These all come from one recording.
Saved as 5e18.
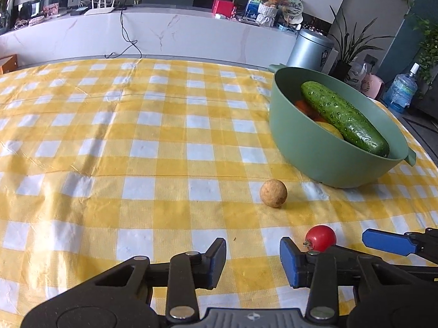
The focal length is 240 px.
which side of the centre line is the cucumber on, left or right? right
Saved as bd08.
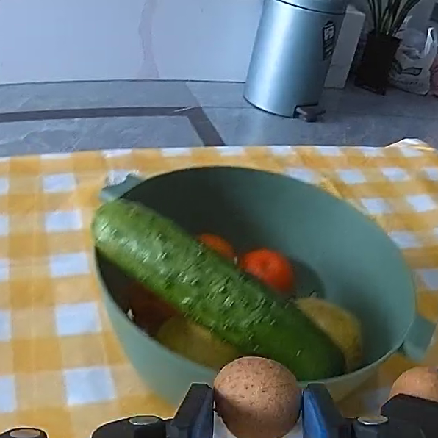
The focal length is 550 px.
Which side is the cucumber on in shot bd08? left
